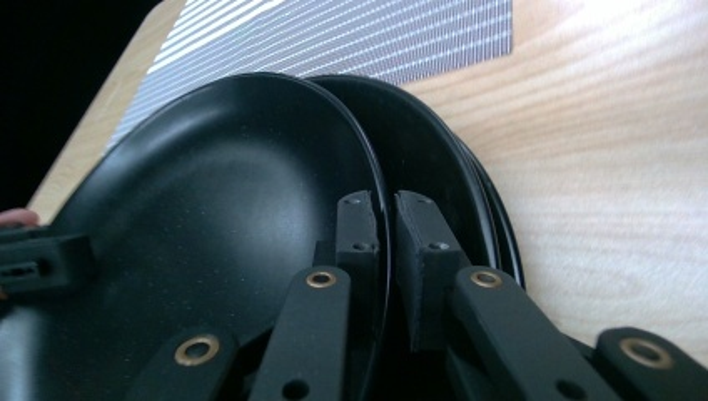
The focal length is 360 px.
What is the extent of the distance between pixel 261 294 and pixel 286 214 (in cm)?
3.7

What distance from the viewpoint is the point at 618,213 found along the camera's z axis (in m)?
0.115

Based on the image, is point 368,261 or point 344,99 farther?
point 344,99

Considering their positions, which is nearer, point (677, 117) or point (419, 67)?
point (677, 117)

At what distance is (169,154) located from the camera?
20.8 cm

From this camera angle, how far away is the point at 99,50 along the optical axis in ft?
3.647

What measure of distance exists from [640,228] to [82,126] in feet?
2.178

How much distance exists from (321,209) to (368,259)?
0.255ft

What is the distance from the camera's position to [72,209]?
0.205 metres

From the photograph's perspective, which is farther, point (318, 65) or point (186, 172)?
point (318, 65)

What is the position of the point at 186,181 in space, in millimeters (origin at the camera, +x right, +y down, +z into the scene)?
(-93, -11, 203)

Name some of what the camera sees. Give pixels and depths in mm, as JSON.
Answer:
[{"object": "top plate", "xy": [209, 209], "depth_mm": 190}, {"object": "striped mat", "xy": [349, 34], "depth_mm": 249}]

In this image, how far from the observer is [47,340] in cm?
18.1

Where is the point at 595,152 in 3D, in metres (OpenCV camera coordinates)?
(0.086, -0.017, 0.128)

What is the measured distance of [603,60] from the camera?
0.141 metres

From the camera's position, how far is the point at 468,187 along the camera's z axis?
95mm

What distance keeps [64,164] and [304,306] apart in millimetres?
603

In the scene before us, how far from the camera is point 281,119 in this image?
0.174 m
